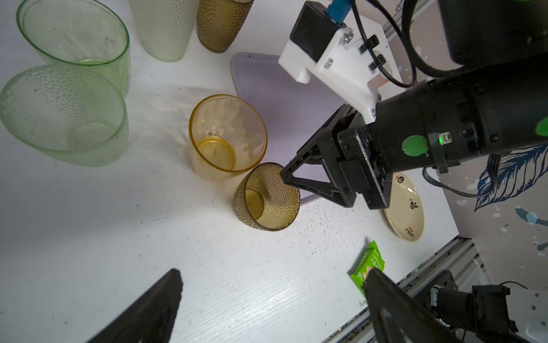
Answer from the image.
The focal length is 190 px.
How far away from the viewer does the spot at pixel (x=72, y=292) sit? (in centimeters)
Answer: 18.2
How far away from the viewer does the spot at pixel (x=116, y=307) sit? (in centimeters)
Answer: 19.3
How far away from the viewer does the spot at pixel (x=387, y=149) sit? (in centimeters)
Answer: 14.7
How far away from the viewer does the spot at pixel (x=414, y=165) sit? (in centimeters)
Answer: 14.4
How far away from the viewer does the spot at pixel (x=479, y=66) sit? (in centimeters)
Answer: 10.2
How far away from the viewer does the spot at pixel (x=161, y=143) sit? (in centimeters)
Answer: 25.3
